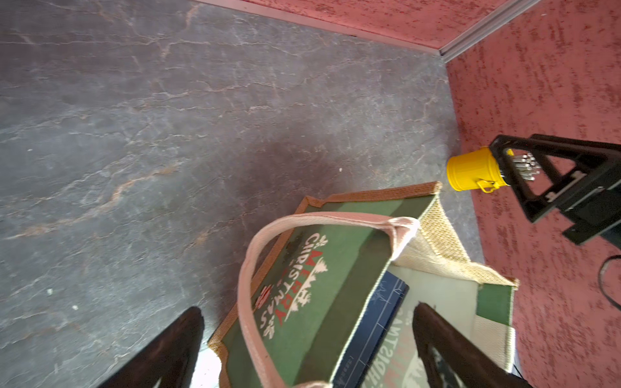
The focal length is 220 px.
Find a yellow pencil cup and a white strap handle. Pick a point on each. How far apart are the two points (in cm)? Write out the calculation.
Yellow pencil cup: pixel (473, 171), depth ≈ 53.9 cm
White strap handle: pixel (399, 228), depth ≈ 16.5 cm
Offset in the image plane ≈ 34.8 cm
Depth offset = 53.9 - 16.5 = 37.4 cm
Total distance = sqrt(offset in the image plane^2 + depth offset^2) = sqrt(34.8^2 + 37.4^2) = 51.1 cm
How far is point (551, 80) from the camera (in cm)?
50.9
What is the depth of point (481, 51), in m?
0.61
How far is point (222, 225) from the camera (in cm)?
32.5
